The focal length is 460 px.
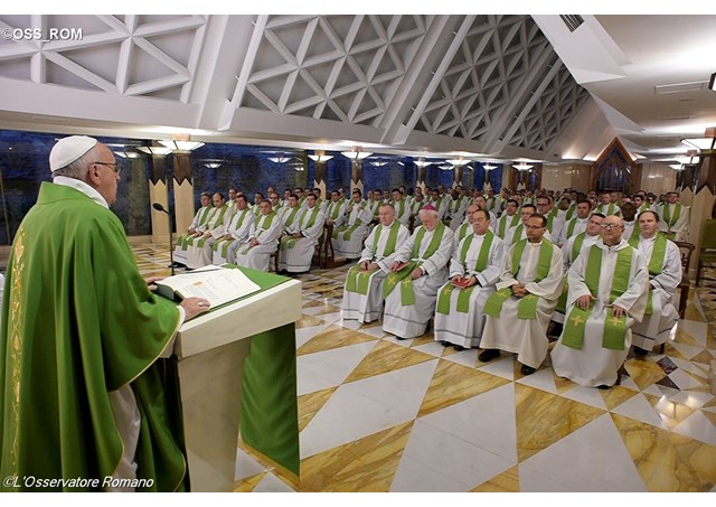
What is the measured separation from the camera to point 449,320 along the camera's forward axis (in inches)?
201

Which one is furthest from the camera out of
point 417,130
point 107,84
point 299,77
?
point 417,130

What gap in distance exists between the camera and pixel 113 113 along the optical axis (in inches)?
308

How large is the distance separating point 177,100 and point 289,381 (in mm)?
7623

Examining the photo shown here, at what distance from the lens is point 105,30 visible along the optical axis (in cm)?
726

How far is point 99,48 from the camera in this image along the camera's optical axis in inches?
288

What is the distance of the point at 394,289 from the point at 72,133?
8.97 m

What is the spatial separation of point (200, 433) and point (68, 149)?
1.47 metres

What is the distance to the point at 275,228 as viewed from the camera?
28.9 ft

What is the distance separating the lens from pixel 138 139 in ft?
40.6

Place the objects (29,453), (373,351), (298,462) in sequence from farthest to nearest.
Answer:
(373,351)
(298,462)
(29,453)

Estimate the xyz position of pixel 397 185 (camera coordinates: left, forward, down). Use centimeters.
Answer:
(-181, 2109, -312)

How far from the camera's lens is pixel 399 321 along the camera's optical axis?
5445 millimetres

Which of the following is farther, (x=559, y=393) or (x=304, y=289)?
(x=304, y=289)

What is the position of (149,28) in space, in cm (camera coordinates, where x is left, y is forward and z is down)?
(339, 752, -366)

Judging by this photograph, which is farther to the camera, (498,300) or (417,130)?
(417,130)

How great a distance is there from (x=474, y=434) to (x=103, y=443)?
2462 millimetres

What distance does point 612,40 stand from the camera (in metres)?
3.59

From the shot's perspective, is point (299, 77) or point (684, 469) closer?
point (684, 469)

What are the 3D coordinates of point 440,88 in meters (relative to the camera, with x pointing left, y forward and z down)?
(-2.44, 13.71, -4.88)

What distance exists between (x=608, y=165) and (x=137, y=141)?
26.3 metres

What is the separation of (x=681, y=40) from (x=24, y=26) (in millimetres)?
7896

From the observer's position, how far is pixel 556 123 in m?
21.6
